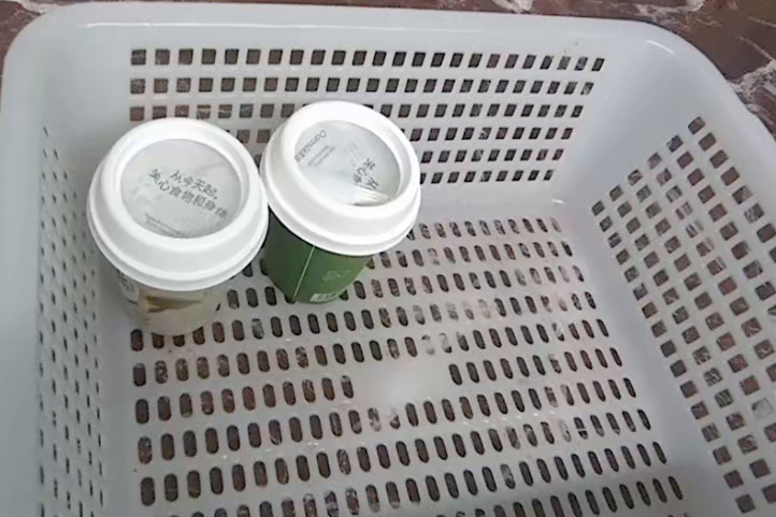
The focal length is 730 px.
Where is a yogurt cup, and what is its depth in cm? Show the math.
Position in the image: (180, 205)
Opposite edges: (135, 128), (223, 293)
Apparent size = √((223 - 135)² + (293 - 128)²) = 187 px
True size ≈ 7.4 cm
Depth = focal length × true size / apparent size = 730 × 7.4 / 187 = 28.9 cm
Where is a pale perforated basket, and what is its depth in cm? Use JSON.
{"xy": [295, 510], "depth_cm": 30.3}
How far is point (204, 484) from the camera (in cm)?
30.1
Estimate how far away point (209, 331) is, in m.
0.342
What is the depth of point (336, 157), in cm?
32.8
